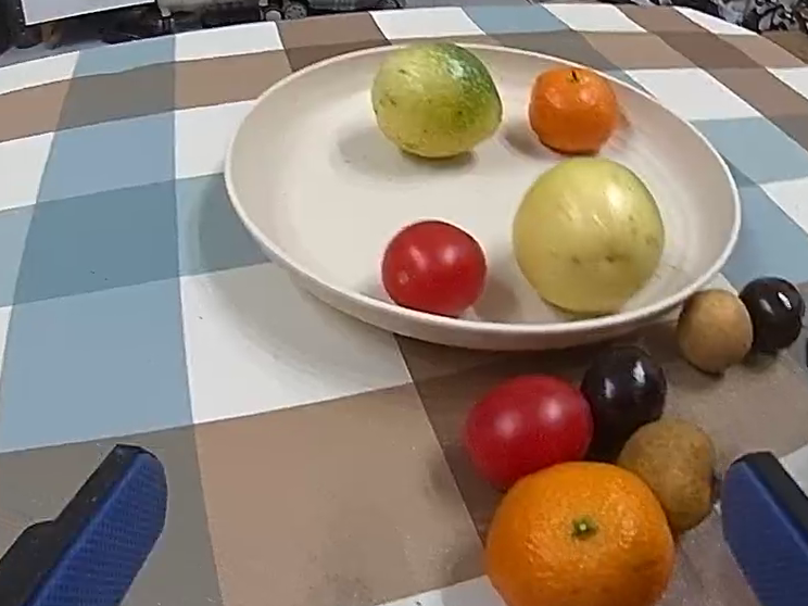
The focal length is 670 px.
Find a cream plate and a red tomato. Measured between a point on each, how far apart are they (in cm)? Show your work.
Cream plate: pixel (319, 182), depth ≈ 26.4 cm
Red tomato: pixel (530, 423), depth ≈ 15.5 cm
Offset across the image ≈ 9.9 cm
Depth offset = 26.4 − 15.5 = 10.9 cm
Distance = √(offset across the image² + depth offset²) = √(9.9² + 10.9²) = 14.7 cm
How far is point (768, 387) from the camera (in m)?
0.201
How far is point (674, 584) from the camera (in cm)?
14.8
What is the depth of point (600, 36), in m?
0.432
